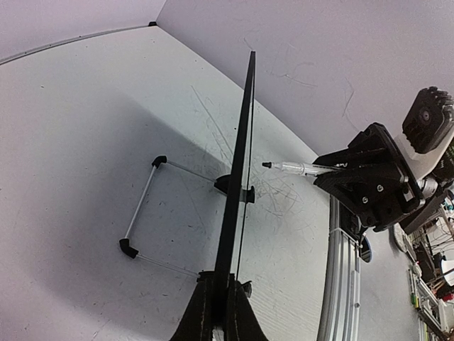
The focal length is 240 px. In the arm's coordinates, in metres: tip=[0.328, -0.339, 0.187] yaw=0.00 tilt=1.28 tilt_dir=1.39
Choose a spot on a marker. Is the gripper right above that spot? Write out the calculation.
Marker: at (306, 170)
Spot straight below the gripper: (131, 322)
Offset right in the picture ≈ 0.070 m
Offset up in the picture ≈ 0.095 m
Picture right, in the arm's axes = (cos(yaw), sin(yaw)) = (cos(0.00), sin(0.00)) = (1.000, 0.000)
Picture up, in the arm's axes = (-sin(yaw), cos(yaw)) = (0.000, 1.000)
Move = offset right × picture right + offset up × picture up = 0.070 × (1.000, 0.000) + 0.095 × (0.000, 1.000) = (0.070, 0.095) m
Target = tip + move = (0.328, -0.339) + (0.070, 0.095) = (0.398, -0.244) m
Length of the move = √(0.070² + 0.095²) = 0.118 m
Lined up (within 0.02 m)? 0.118 ≥ 0.02, so no
